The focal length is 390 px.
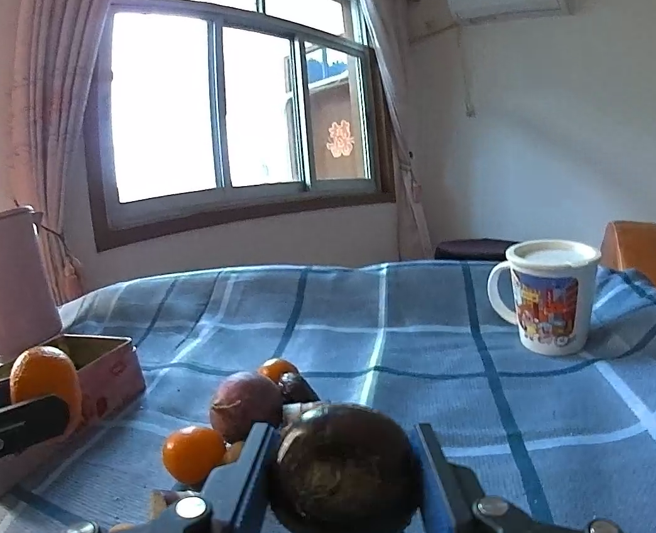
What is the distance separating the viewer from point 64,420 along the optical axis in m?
0.127

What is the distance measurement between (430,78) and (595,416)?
2.785 meters

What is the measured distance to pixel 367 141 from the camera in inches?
95.79

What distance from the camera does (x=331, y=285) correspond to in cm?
48.6

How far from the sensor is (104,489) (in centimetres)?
18.3

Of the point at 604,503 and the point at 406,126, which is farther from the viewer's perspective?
the point at 406,126

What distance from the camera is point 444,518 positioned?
0.067 metres

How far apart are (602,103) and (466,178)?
111.2cm

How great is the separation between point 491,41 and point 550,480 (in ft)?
9.069

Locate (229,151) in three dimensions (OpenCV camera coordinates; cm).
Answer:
(-44.3, -53.4, 166.7)

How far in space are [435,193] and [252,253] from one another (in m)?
1.539

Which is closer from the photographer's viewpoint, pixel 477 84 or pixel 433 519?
pixel 433 519

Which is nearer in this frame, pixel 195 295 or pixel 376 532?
pixel 376 532

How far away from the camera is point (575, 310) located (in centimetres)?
30.1

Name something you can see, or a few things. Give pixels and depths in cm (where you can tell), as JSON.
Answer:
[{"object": "table", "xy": [634, 440], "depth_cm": 17.0}, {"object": "pink kettle", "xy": [5, 283]}, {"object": "dark brown round fruit", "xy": [348, 475], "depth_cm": 8.9}, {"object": "printed white mug", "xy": [550, 299], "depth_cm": 30.6}]

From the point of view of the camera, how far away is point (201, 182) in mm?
1623

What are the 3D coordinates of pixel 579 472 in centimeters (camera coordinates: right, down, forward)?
(14.6, 11.1, 16.1)

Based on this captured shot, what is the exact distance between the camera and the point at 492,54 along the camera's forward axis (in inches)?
84.73
